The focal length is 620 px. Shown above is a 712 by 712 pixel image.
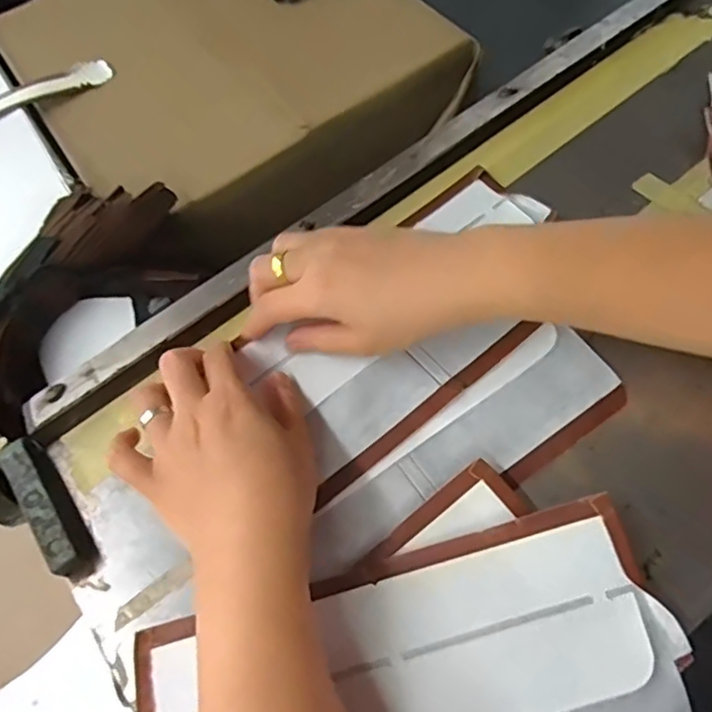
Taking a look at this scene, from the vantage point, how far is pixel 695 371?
332 millimetres

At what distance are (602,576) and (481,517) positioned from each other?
58mm

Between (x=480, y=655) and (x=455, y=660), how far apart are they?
0.01 m

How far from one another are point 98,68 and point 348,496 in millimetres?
654

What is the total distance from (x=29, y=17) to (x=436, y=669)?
0.91 meters

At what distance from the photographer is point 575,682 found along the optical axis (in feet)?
0.86

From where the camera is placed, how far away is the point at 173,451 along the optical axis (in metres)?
0.30

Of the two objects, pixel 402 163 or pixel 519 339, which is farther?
pixel 402 163

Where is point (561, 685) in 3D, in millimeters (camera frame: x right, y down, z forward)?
(87, 139, 264)

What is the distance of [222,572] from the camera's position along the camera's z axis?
0.847 feet

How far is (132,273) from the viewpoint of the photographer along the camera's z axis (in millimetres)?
555

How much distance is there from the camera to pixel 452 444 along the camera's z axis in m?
0.33

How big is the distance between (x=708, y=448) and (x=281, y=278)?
23.6 centimetres

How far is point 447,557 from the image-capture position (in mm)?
294

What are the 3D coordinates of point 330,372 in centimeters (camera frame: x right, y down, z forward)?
(-1.4, 1.0, 35.4)

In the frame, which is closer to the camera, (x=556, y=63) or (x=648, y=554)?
(x=648, y=554)

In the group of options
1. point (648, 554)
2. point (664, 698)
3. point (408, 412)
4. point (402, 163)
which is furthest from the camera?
point (402, 163)

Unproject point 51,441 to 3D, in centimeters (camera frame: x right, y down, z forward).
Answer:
(-17.2, 4.8, 35.8)

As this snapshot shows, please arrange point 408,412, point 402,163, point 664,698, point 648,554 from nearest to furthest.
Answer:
point 664,698, point 648,554, point 408,412, point 402,163

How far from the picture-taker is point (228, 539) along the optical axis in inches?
10.44

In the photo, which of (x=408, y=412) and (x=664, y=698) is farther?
(x=408, y=412)

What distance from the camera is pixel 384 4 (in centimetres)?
73.6

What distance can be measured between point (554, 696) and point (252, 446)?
167mm
